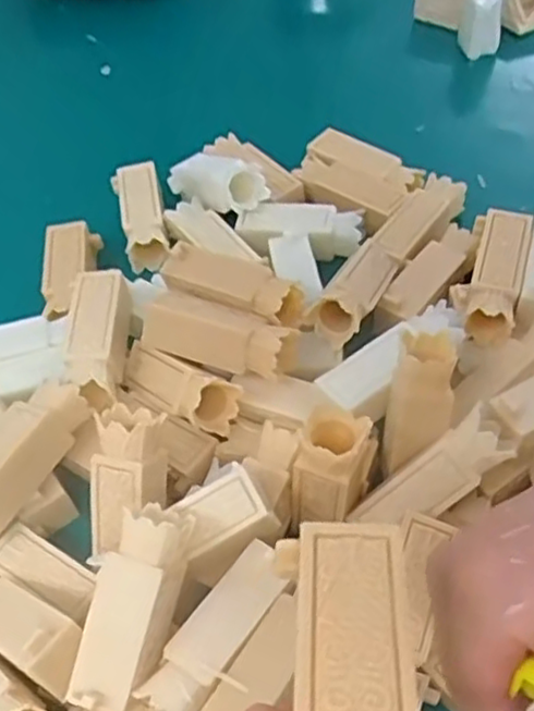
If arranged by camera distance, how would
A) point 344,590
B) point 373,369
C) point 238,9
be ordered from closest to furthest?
1. point 344,590
2. point 373,369
3. point 238,9

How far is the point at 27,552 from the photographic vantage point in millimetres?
266

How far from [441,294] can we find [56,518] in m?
0.190

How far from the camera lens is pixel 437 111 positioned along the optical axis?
0.433 meters

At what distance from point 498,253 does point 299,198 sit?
11.6 cm

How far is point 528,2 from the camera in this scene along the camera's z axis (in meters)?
0.467

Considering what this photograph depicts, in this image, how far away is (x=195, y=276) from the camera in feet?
1.043

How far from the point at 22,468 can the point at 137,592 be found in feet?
0.272

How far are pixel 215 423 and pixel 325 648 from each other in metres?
0.176

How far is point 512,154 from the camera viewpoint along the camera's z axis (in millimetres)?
405

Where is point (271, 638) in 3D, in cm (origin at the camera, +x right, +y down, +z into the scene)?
(0.2, 8.8, 21.5)

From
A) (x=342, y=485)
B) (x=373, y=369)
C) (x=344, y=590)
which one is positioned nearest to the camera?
(x=344, y=590)

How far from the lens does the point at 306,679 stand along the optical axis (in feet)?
0.361

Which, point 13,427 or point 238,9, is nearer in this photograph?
point 13,427

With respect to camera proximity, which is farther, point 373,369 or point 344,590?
point 373,369

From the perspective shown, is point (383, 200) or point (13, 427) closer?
point (13, 427)

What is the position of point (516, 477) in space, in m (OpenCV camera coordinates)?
(0.092, 0.045, 0.258)

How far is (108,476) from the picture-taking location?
25.4 centimetres

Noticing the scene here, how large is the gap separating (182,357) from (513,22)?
32.7 cm

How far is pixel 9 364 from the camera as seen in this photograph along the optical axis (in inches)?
12.92

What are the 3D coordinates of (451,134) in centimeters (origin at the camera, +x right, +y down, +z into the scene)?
(10.5, -12.1, 42.0)

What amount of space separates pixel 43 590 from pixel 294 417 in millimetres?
112

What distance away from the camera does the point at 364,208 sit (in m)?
0.364
